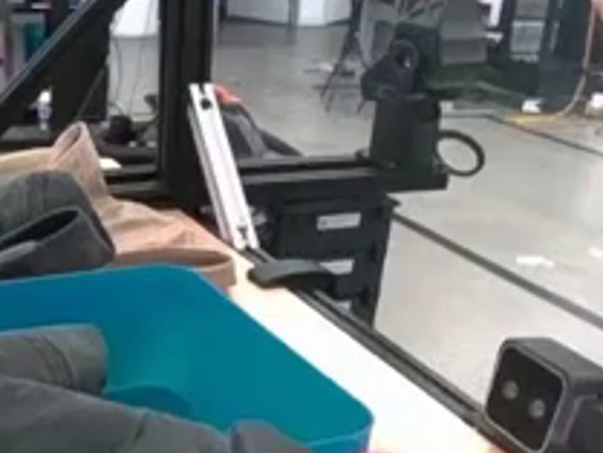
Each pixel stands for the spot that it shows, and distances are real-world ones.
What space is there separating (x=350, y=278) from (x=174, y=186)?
0.698 ft

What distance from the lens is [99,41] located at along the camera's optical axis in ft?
2.617

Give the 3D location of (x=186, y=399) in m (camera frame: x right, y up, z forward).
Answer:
(-0.062, -0.093, 0.494)

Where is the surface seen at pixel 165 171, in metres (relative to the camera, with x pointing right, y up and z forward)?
(-0.127, 0.050, 0.859)

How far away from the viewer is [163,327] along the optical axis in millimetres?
488

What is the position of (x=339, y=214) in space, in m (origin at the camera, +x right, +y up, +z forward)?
(0.032, 0.010, 0.937)

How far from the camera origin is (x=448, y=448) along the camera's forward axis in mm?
497

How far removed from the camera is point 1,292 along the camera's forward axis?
0.436 metres

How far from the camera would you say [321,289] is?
71.6 centimetres

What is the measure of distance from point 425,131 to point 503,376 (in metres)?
0.498

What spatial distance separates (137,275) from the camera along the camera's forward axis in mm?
470

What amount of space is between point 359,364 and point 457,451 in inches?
3.93

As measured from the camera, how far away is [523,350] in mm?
482

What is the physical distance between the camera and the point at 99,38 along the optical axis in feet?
2.611

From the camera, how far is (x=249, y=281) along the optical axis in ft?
2.313
